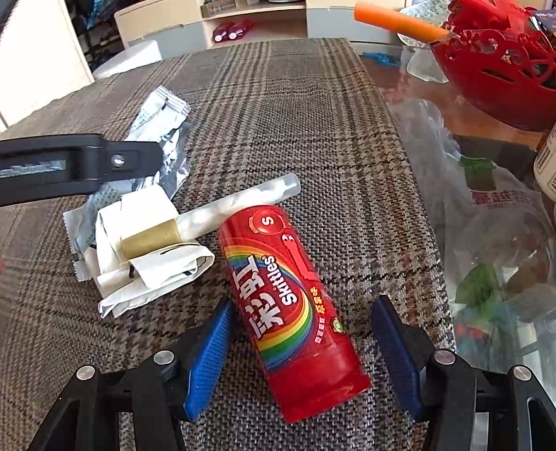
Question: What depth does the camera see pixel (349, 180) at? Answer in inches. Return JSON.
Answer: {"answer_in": 6.5}

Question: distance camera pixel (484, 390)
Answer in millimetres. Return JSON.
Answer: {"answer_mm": 55}

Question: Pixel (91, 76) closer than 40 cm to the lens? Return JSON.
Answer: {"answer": false}

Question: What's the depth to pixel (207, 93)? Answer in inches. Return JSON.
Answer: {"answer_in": 10.2}

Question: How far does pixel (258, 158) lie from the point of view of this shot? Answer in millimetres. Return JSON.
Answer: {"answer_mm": 186}

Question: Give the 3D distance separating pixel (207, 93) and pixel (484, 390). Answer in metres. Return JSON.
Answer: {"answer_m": 0.304}

